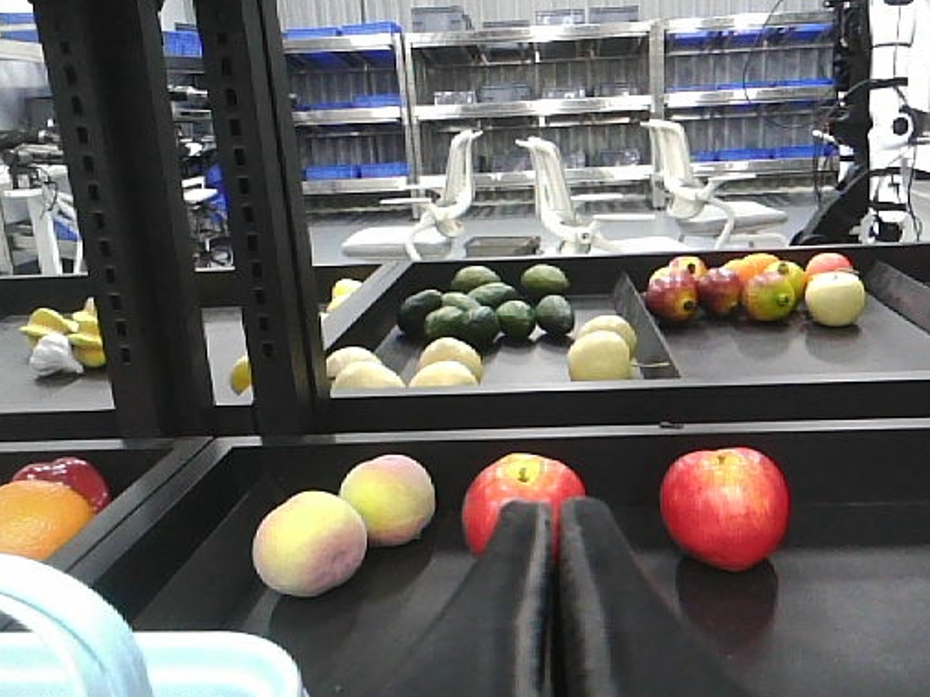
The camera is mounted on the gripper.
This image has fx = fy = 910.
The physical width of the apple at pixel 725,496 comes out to 3.8 inches.
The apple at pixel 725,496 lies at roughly 26.5 inches from the camera.
